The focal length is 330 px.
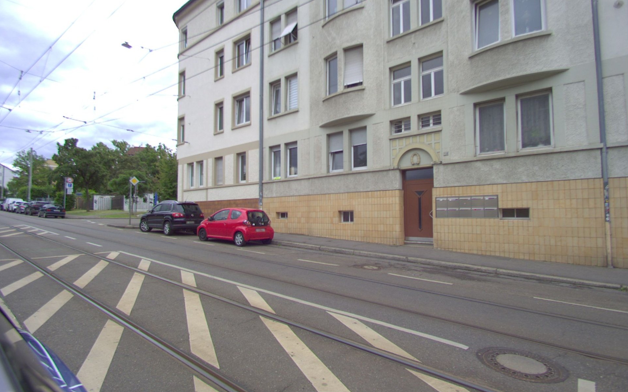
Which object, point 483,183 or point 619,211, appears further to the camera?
point 483,183

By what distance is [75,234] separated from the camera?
16003 millimetres

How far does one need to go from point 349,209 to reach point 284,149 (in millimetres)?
4892

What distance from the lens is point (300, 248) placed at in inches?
491

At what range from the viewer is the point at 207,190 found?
2051 cm

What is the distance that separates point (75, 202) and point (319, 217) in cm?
4830

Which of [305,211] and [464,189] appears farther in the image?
[305,211]

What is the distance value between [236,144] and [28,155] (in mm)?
75263

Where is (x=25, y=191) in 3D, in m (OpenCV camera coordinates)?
(-51.42, -0.81, 57.45)

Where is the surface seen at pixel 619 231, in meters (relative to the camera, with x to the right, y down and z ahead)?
(7.66, 0.87, 8.34)

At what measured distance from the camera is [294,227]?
15452 mm

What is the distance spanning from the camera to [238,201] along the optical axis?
60.2 feet

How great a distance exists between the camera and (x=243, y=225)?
40.6 ft

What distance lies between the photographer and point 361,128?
13.5m

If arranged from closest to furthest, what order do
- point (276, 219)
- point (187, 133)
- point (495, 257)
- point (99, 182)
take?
point (495, 257) < point (276, 219) < point (187, 133) < point (99, 182)

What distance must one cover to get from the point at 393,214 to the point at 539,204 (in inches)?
175

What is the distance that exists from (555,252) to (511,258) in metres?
1.05

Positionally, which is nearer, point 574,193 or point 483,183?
point 574,193

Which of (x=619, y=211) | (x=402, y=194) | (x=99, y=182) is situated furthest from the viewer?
(x=99, y=182)

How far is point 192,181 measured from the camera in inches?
885

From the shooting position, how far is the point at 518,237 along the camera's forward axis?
9.66 meters

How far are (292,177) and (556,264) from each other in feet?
35.5

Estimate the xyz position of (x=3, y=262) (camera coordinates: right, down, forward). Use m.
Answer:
(-7.80, 1.62, 8.11)
